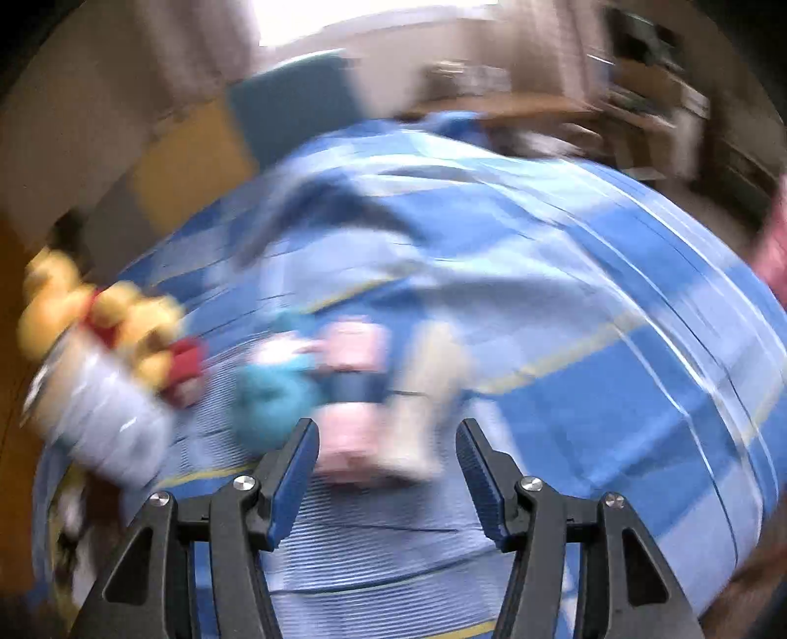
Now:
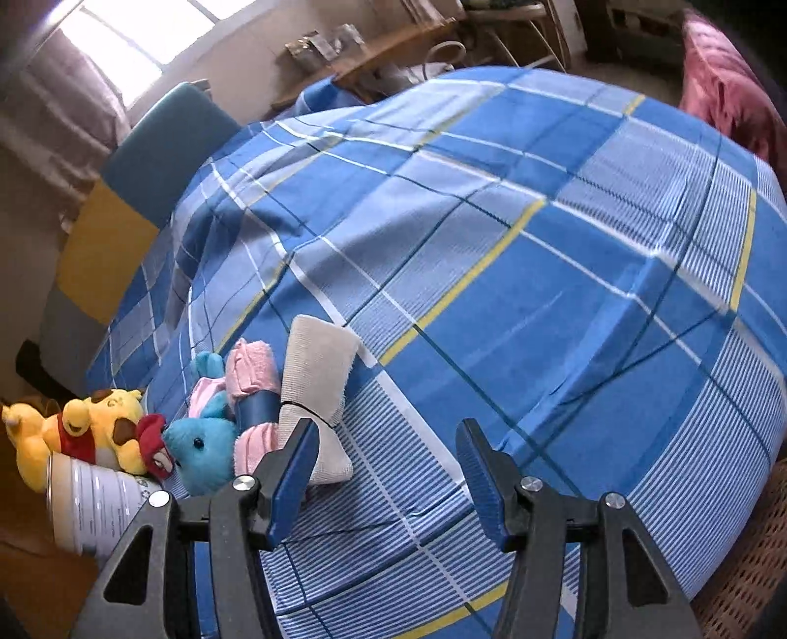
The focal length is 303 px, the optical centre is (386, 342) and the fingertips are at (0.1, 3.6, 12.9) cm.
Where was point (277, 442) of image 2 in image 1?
[380, 425]
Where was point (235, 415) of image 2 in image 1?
[327, 383]
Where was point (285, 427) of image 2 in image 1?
[397, 414]
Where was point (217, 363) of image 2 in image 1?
[306, 325]
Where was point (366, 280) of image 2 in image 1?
[487, 316]
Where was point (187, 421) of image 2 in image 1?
[265, 365]
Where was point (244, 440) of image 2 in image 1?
[337, 410]
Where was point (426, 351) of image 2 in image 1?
[532, 397]
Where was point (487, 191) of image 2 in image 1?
[600, 287]
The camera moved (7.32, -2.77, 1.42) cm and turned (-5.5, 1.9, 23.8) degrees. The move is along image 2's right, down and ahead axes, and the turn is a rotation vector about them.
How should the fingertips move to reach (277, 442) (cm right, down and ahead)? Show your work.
Match in image 1: (380, 425)
Lens distortion: too large to triangulate
Estimated depth ≈ 17.2 cm
Right of the camera ≈ -6.8 cm
Down from the camera ≈ 6.2 cm
Offset = (right, down, depth) − fingertips = (-6.8, 6.2, 17.2) − (0.1, 3.6, 12.9) = (-6.9, 2.6, 4.3) cm
Is that point where the fingertips would close? no
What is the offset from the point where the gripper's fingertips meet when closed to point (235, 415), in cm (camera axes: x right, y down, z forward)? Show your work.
Match in image 1: (327, 383)
Lens distortion: too large to triangulate
Estimated depth ≈ 20.1 cm
Right of the camera ≈ -11.3 cm
Down from the camera ≈ 5.4 cm
Offset = (right, down, depth) − fingertips = (-11.3, 5.4, 20.1) − (0.1, 3.6, 12.9) = (-11.4, 1.8, 7.2) cm
Is that point where the fingertips would close? no
